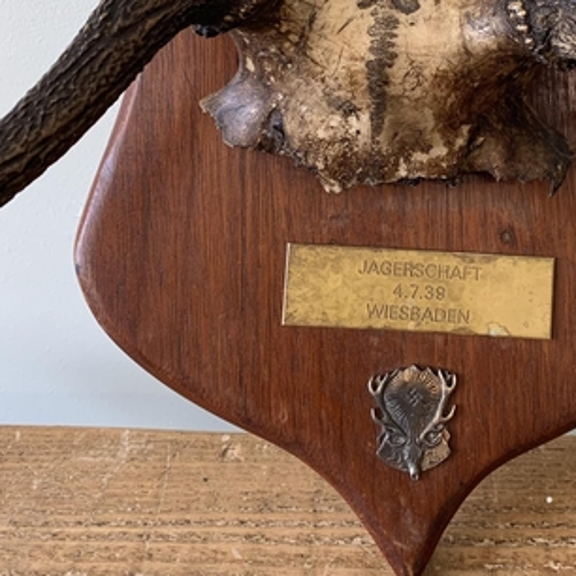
Let me know whether the metal stag emblem badge seen at (413,416) exceeds 0.068 m in width. (yes/no)
no
What is the true length of the brass nameplate seen at (418,290), not its size in pixels?
0.103 m
Sanity check: how long is the metal stag emblem badge seen at (413,416) really?
0.044 m
How far is the metal stag emblem badge seen at (413,416) from me, looking through this camera?
0.584 m
Report the depth value at the brass nameplate seen at (418,290).
0.588 m
